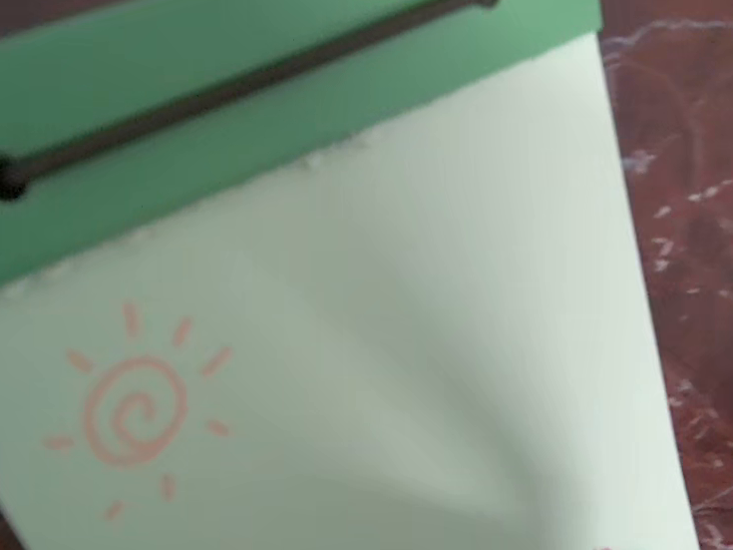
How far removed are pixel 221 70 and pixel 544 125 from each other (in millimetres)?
44

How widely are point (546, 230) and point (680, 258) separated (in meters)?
0.047

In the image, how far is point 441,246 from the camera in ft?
0.291

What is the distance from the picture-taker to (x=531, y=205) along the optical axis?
9.4 centimetres

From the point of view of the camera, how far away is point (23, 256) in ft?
0.221

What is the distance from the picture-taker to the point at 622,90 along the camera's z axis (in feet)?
0.389

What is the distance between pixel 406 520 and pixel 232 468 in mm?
26

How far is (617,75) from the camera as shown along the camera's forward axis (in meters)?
0.118

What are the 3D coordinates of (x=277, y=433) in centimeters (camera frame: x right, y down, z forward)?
(-1.1, 1.9, 8.2)

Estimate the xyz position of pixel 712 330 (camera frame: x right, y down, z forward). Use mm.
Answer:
(71, 11, 133)

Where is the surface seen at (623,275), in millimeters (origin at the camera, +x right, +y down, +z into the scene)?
(41, 0, 104)

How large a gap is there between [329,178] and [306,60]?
12 millimetres

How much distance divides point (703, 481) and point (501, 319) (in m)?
0.076

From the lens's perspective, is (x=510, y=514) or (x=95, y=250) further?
(x=510, y=514)

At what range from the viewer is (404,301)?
87mm

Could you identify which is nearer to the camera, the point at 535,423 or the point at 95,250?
the point at 95,250

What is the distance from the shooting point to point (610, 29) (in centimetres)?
11.6

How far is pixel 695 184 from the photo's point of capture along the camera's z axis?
0.127 m

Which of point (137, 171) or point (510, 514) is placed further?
point (510, 514)

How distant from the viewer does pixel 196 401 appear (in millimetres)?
77
